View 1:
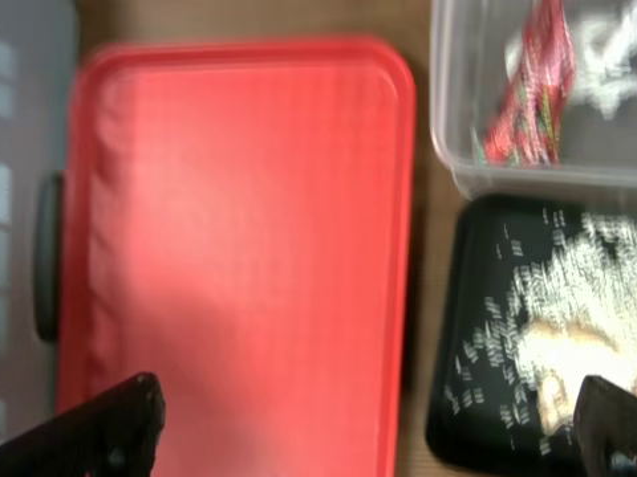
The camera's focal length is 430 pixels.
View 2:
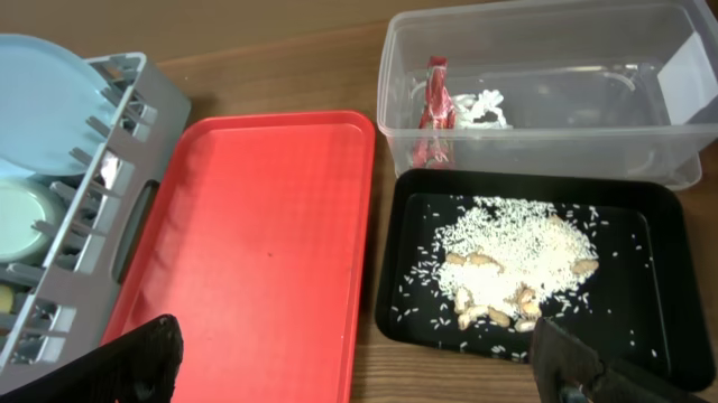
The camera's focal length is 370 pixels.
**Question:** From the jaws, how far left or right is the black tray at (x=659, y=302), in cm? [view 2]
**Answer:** 28.1 to the right

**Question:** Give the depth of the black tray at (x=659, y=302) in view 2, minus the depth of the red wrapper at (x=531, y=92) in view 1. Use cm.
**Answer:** 6.6

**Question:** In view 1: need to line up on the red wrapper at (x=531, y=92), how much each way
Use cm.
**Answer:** 10.1 to the right and 4.3 up

